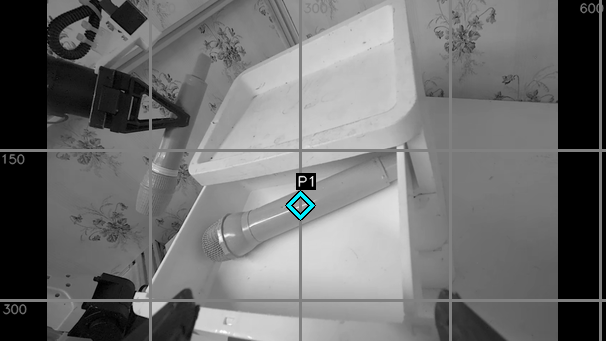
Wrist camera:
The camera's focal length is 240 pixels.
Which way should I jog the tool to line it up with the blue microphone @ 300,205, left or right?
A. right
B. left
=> B
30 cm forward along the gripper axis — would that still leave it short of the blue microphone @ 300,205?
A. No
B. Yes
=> A
